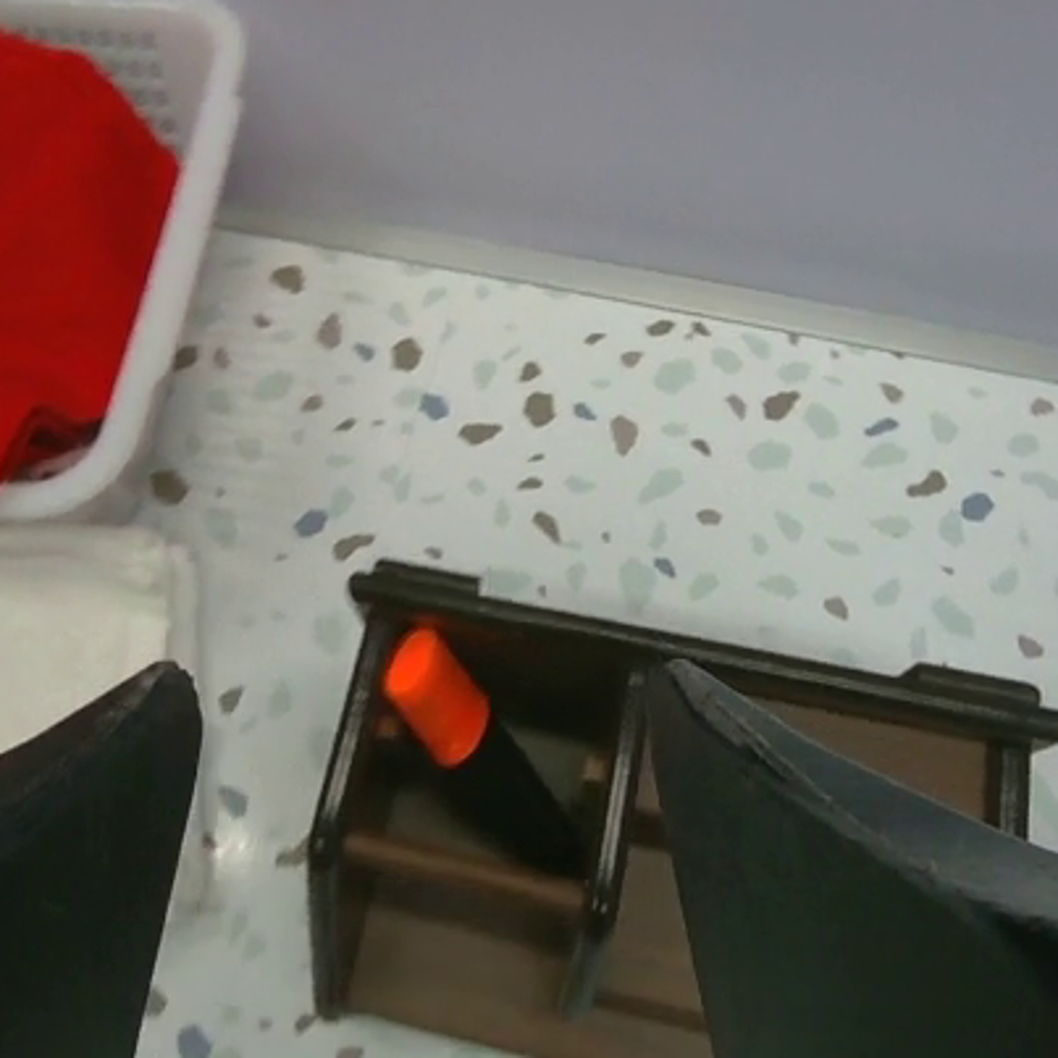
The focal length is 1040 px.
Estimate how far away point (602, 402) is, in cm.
48.5
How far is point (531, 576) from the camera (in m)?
0.452
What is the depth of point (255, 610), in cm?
45.3
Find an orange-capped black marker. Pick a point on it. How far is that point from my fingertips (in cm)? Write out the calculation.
Where the fingertips would meet: at (417, 683), depth ≈ 14.9 cm
Orange-capped black marker: at (473, 741), depth ≈ 30.7 cm
Ahead = object depth - fingertip depth = 30.7 - 14.9 = 15.8 cm
Right of the fingertips ≈ 1.5 cm
Down from the fingertips ≈ 3.6 cm
Distance = sqrt(ahead^2 + right^2 + down^2) = sqrt(15.8^2 + 1.5^2 + 3.6^2) = 16.3 cm
